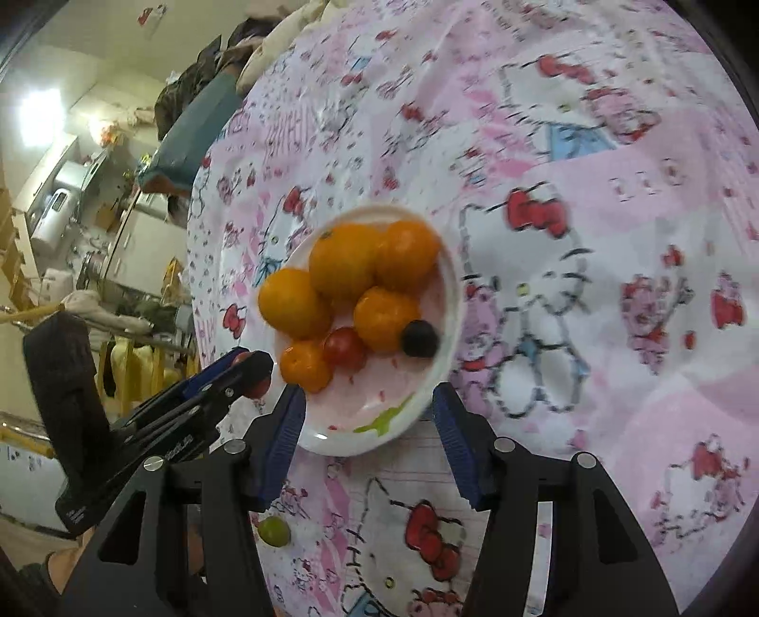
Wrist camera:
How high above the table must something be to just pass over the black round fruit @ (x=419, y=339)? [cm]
Its top is 1.8 centimetres up.
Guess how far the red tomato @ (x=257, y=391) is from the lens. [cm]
Somewhere near 18.2 centimetres.
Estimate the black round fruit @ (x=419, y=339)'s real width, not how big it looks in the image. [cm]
Approximately 2.3 centimetres.
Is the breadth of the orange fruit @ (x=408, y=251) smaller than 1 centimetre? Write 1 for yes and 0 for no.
0
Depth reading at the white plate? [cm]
About 20.5 centimetres from the camera.
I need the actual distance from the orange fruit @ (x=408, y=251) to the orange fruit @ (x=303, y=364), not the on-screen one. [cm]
~11.5 centimetres
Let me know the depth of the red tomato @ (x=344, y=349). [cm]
Its depth is about 21.0 centimetres.
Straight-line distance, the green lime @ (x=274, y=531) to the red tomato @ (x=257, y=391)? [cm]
I get 14.7 centimetres.
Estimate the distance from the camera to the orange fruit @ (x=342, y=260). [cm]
Close to 19.6 centimetres.
